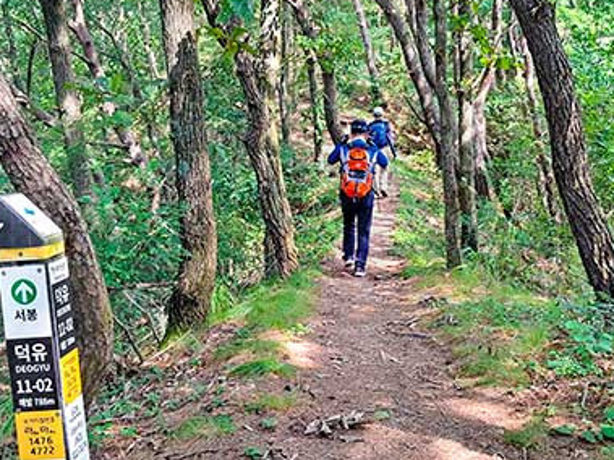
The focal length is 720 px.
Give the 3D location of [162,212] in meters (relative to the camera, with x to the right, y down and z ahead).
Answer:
(-1.52, -0.18, 7.79)

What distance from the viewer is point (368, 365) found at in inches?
256

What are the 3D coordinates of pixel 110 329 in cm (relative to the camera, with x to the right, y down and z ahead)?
(-171, 88, 641)

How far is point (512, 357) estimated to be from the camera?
19.6 ft

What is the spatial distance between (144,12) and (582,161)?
17242 mm

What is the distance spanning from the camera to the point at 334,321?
26.0 feet

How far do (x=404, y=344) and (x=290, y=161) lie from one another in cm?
1164

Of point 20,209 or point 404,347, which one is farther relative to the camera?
point 404,347

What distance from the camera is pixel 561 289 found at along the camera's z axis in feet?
32.4

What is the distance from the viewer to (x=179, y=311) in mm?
8006

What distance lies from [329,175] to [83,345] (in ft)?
44.1

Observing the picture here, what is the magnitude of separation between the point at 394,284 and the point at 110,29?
16.3 metres

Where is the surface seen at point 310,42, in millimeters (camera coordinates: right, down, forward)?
(82, -3700, 14416)

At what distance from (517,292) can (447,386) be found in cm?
299

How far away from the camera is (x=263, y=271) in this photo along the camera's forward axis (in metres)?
11.2

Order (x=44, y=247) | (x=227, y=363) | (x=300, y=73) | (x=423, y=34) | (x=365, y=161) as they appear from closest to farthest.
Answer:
(x=44, y=247) → (x=227, y=363) → (x=365, y=161) → (x=423, y=34) → (x=300, y=73)

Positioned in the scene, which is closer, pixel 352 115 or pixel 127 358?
pixel 127 358

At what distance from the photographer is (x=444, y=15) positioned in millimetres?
9079

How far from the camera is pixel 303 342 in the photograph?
7.04 m

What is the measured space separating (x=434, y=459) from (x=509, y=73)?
15381mm

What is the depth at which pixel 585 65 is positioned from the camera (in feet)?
54.0

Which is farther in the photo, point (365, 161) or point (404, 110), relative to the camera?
point (404, 110)

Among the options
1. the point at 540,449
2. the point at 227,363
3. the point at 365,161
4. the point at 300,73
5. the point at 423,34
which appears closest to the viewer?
the point at 540,449
